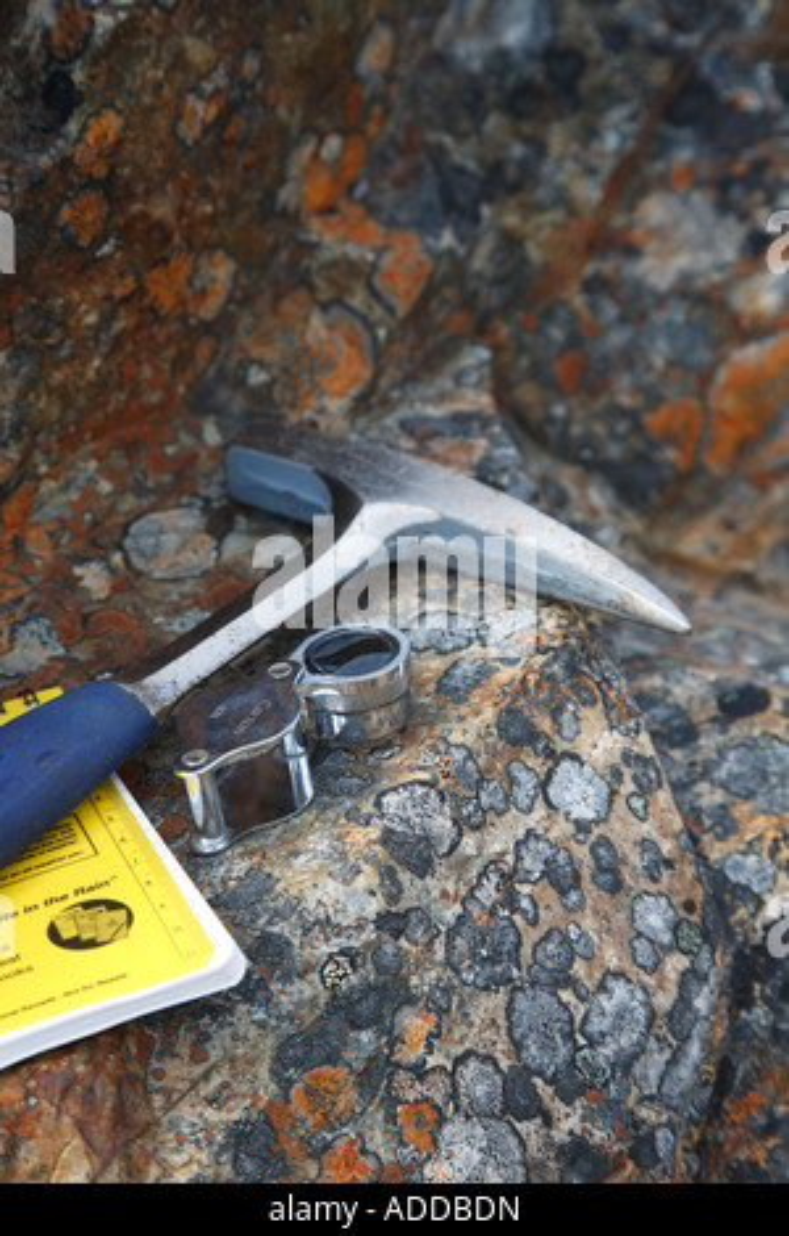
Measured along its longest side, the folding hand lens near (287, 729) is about 55 millimetres.
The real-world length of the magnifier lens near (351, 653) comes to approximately 19 millimetres.
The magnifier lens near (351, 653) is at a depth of 374 millimetres.
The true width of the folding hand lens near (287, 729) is 27 millimetres.
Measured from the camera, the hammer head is 411 millimetres away.
